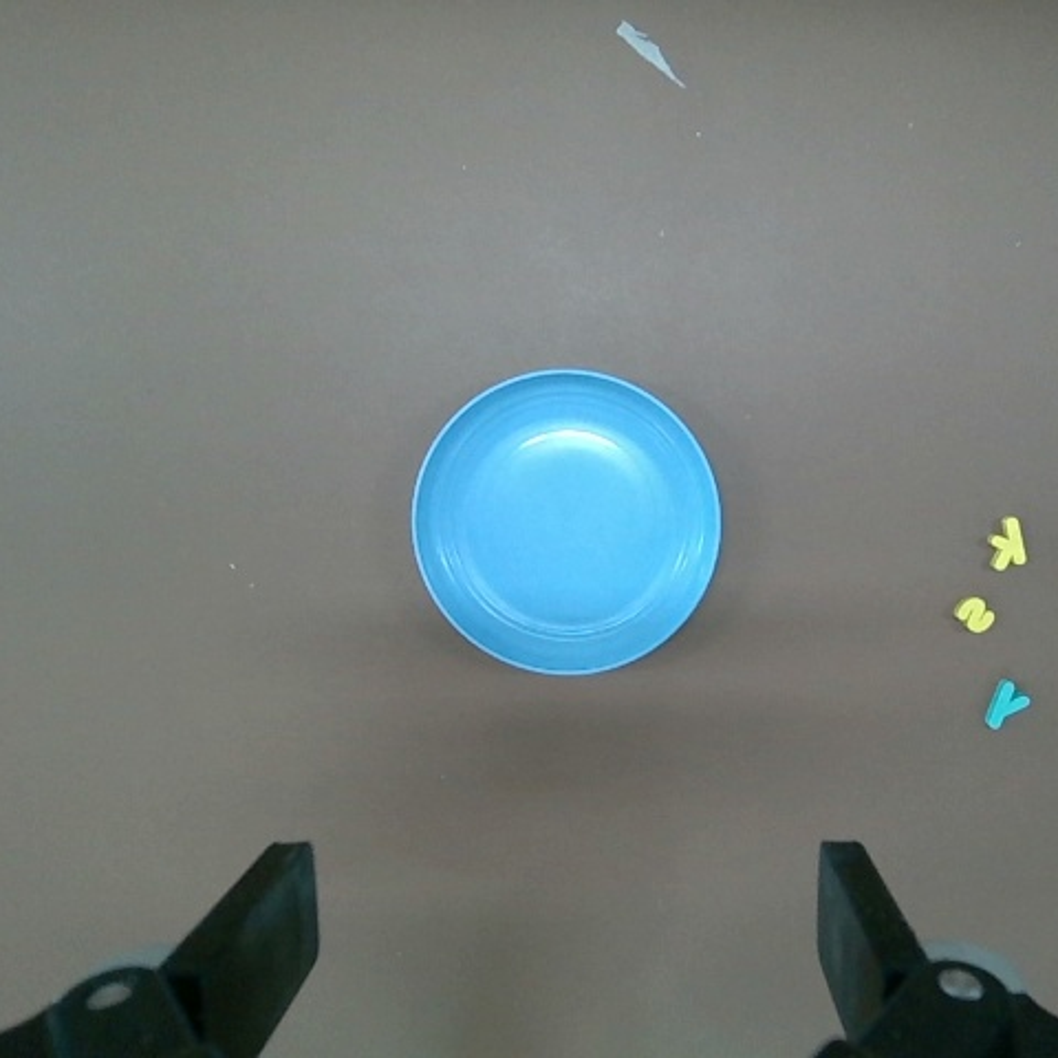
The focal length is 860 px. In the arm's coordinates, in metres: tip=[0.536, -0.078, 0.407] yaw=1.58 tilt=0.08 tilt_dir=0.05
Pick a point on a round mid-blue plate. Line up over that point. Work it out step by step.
Round mid-blue plate: pixel (565, 505)
Going straight down, the gripper lands at: (606, 532)
Error right in the picture ≈ -0.027 m
Error up in the picture ≈ 0.019 m
Picture right, in the arm's axes = (cos(yaw), sin(yaw)) = (cos(1.58), sin(1.58)) = (-0.009, 1.000)
Picture up, in the arm's axes = (-sin(yaw), cos(yaw)) = (-1.000, -0.009)
Move = error right · picture right + error up · picture up = -0.027 · (-0.009, 1.000) + 0.019 · (-1.000, -0.009) = (-0.019, -0.027) m
Goal = tip + move = (0.536, -0.078) + (-0.019, -0.027) = (0.517, -0.105) m
Length of the move = √((-0.019)² + (-0.027)²) = 0.033 m
Lined up before the move (within 0.02 m)? 0.033 ≥ 0.02, so no
